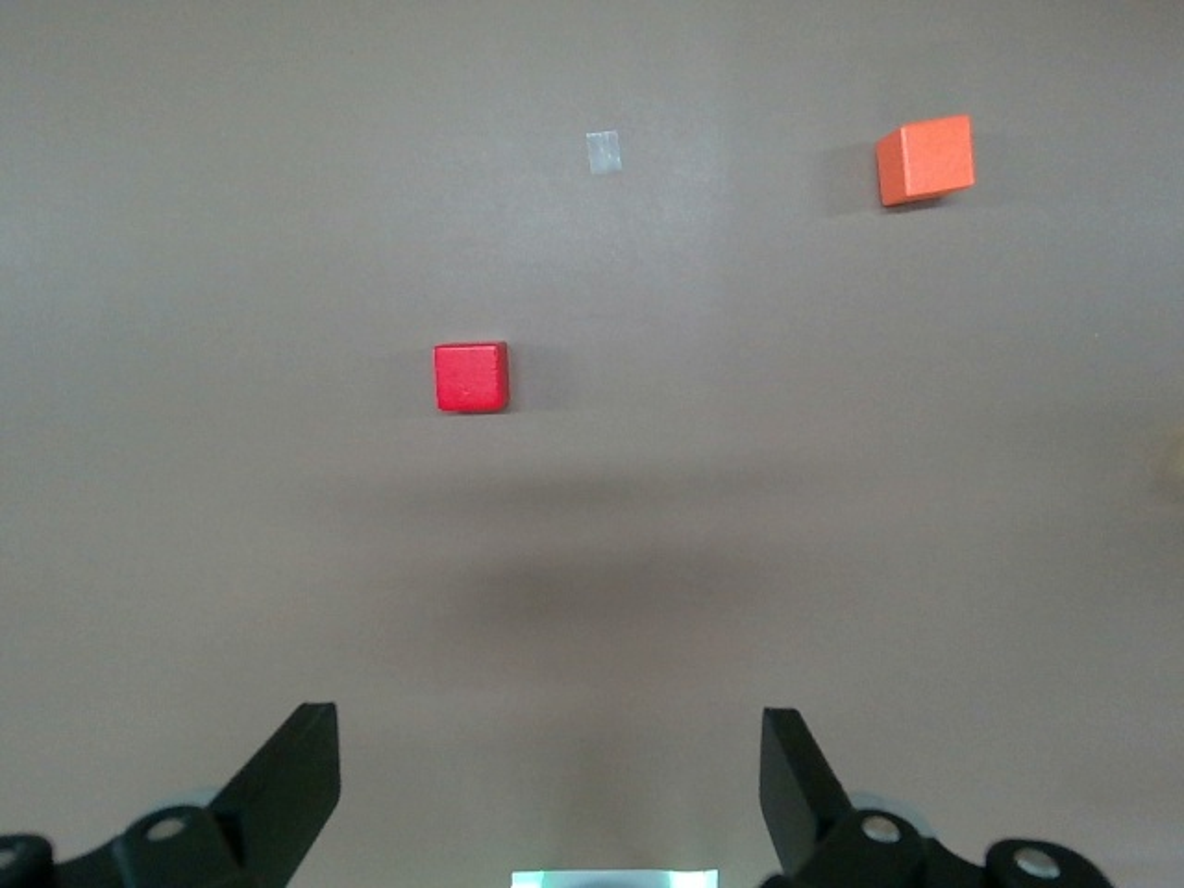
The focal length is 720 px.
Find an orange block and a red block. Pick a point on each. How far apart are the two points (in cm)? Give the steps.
Orange block: pixel (927, 156), depth: about 50.7 cm
Red block: pixel (470, 369), depth: about 53.7 cm
Offset in the image plane: about 36.2 cm
Depth offset = 53.7 - 50.7 = 3.0 cm
Total distance = sqrt(offset in the image plane^2 + depth offset^2) = sqrt(36.2^2 + 3.0^2) = 36.3 cm
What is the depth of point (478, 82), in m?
0.538
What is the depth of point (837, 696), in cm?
63.6
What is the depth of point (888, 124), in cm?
54.5
